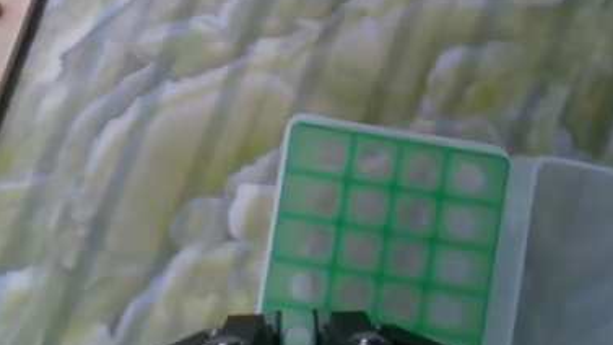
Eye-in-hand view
Need depth of point (426,75) from the camera. Measure in inches. Use a full sentence.
The z-distance from the camera to point (426,75) is 16.0in.
Give me the depth of point (34,186). Measure in inches. Use a full sentence.
From where the picture was taken, point (34,186) is about 16.3in away.
Camera-wise, point (456,280) or point (449,88), which is closer? Use a full sentence.
For point (456,280) versus point (449,88), closer to the camera is point (456,280).
Estimate the distance from the camera to point (52,202). Measure in inches. Use a full sentence.
From the look of it, point (52,202) is 16.4in from the camera.
In this picture, how far from the camera is point (493,65) (inches)? Use a full sentence.
The z-distance from the camera to point (493,65) is 16.0in.
